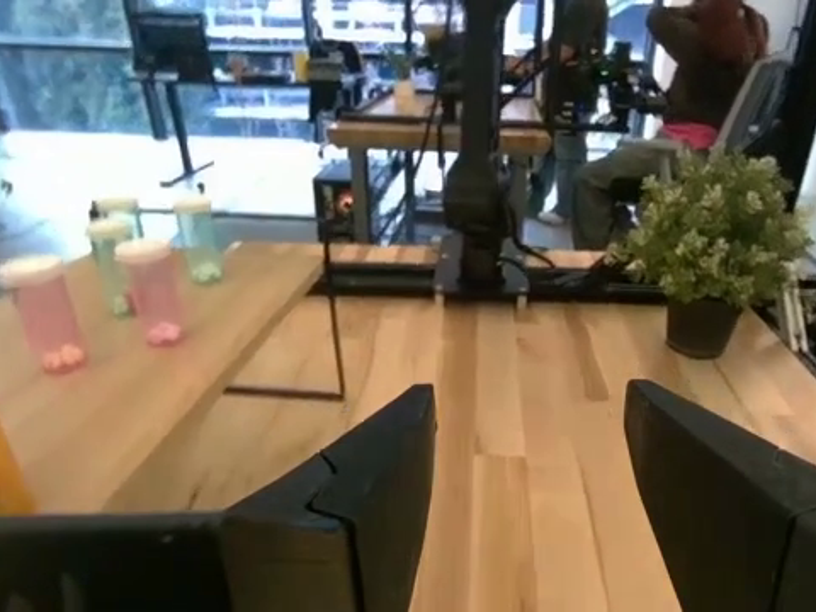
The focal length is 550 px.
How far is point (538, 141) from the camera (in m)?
1.880
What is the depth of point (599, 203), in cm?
223.6
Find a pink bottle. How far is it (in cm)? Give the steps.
Position in the image: (28, 274)
Edge pixels: (27, 257), (55, 373)
Size in the image = sqrt((55 - 27)^2 + (373 - 257)^2) = 119 px
True size: about 6.4 cm
Distance from the camera = focal length * true size / size in the image = 550 * 6.4 / 119 = 29.6 cm
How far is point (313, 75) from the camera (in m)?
3.582
